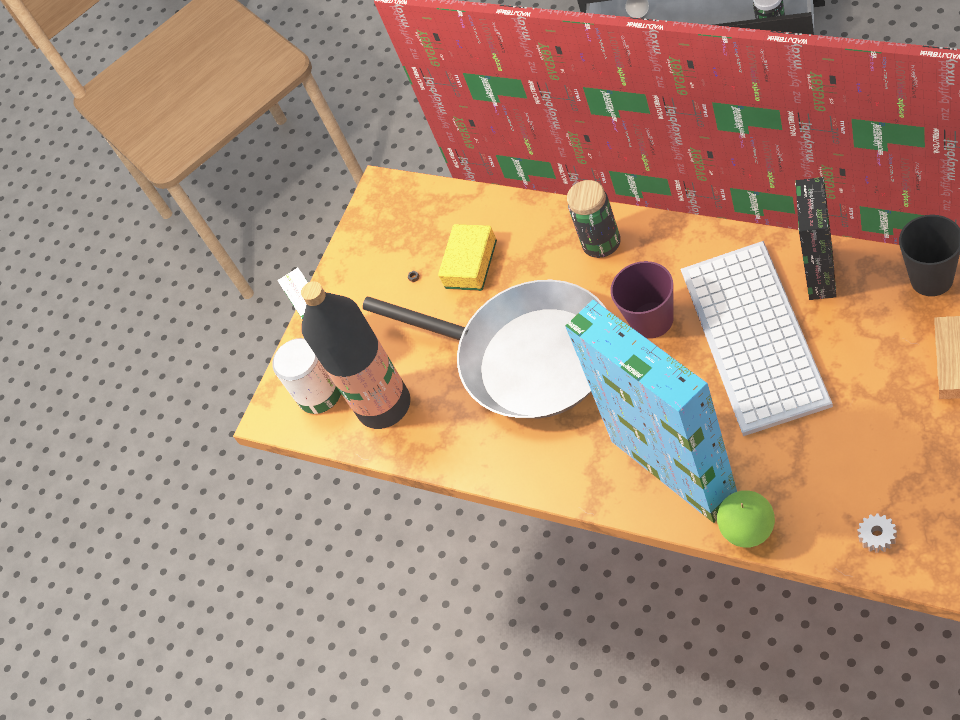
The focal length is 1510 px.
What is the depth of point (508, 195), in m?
2.45
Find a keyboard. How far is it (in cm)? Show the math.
Location: (755, 339)
Edge pixels: (712, 354), (797, 322)
Span in pixels = √((797 - 712)² + (354 - 322)²) = 91 px
Physical span ≈ 13.0 cm
Depth = focal length · physical span / span in pixels = 1510 · 13.0 / 91 = 215.7 cm
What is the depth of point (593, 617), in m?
2.93
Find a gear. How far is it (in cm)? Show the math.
Location: (877, 526)
Edge pixels: (858, 536), (895, 530)
Span in pixels = √((895 - 858)² + (536 - 530)²) = 37 px
Physical span ≈ 4.8 cm
Depth = focal length · physical span / span in pixels = 1510 · 4.8 / 37 = 195.9 cm
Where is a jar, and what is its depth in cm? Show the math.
Location: (593, 219)
Edge pixels: (574, 225), (612, 212)
Span in pixels = √((612 - 574)² + (225 - 212)²) = 40 px
Physical span ≈ 6.0 cm
Depth = focal length · physical span / span in pixels = 1510 · 6.0 / 40 = 226.5 cm
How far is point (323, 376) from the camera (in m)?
2.26
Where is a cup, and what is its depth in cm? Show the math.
Location: (930, 248)
Edge pixels: (929, 215), (929, 295)
Span in pixels = 295 - 215 = 80 px
Physical span ≈ 11.3 cm
Depth = focal length · physical span / span in pixels = 1510 · 11.3 / 80 = 213.3 cm
